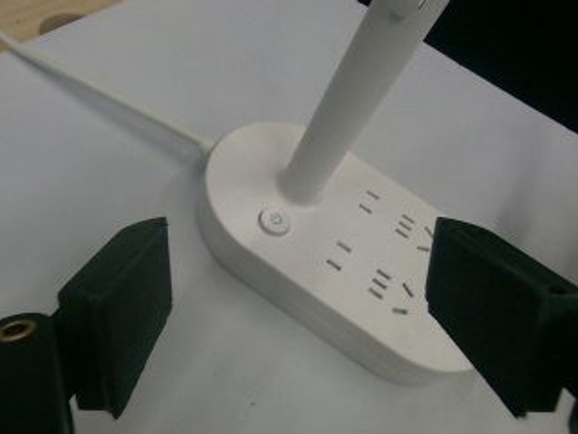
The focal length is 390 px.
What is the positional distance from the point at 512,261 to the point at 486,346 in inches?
0.74

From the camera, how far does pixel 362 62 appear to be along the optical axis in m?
0.14

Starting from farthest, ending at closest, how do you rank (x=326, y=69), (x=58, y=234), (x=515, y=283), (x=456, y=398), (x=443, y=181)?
(x=326, y=69), (x=443, y=181), (x=456, y=398), (x=58, y=234), (x=515, y=283)

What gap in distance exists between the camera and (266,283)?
0.20 meters

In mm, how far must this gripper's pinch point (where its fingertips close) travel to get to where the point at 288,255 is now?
78

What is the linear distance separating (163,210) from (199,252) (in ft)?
0.10

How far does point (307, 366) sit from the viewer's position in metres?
0.20

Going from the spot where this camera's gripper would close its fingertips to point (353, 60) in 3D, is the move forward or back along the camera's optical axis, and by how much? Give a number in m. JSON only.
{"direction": "forward", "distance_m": 0.030}

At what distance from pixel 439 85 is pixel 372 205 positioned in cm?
21.5

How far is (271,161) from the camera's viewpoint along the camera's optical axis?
0.22 metres

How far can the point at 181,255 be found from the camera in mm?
205

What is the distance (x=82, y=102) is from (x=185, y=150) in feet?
0.23

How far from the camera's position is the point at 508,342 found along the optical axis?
78 mm

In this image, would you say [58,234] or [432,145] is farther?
[432,145]

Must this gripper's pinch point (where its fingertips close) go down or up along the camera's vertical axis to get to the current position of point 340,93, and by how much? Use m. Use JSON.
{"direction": "up", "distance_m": 0.056}

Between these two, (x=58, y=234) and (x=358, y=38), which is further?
(x=58, y=234)

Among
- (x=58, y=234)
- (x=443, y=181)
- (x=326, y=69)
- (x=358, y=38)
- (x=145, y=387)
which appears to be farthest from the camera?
(x=326, y=69)

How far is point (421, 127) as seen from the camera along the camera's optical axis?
13.18 inches

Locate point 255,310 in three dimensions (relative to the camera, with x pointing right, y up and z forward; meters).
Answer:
(-0.018, -0.048, 0.202)

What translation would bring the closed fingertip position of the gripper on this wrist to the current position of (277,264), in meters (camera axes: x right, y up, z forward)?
(-0.008, -0.015, 0.072)

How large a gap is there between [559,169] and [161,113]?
347mm

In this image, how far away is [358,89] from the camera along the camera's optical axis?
0.490 feet

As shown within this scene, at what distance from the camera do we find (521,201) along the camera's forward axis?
0.32m

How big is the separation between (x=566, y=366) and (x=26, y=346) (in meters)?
0.09

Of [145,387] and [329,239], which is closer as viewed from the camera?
[145,387]

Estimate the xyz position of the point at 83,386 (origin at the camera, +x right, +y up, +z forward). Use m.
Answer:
(-0.036, -0.030, 0.066)

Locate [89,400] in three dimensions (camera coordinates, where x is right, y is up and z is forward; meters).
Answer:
(-0.035, -0.032, 0.067)
